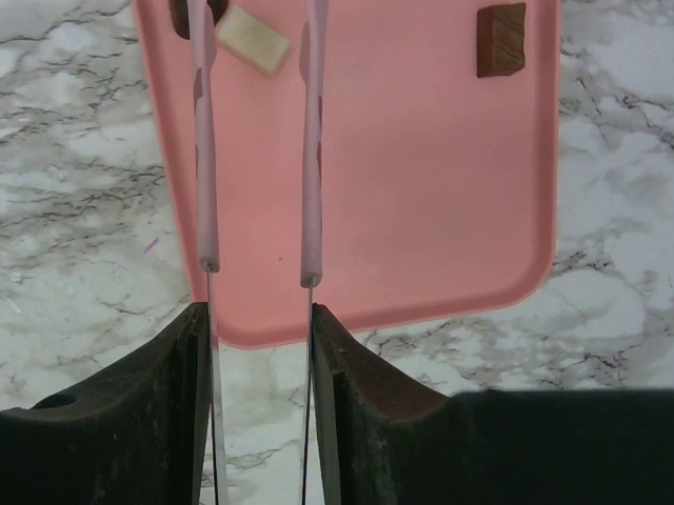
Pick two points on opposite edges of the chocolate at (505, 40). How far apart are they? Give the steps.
Physical size ≈ 2.3 cm
Edges: (477, 40), (523, 40)
Size in the image = 523 − 477 = 46 px
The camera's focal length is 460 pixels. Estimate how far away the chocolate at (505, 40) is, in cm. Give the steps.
Distance from the camera = focal length × physical size ÷ size in the image = 460 × 2.3 ÷ 46 = 23.0 cm
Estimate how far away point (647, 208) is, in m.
0.288
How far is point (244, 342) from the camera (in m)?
0.283
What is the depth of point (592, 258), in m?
0.294
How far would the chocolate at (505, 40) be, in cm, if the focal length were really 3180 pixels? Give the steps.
Distance from the camera = focal length × physical size ÷ size in the image = 3180 × 2.3 ÷ 46 = 159.0 cm
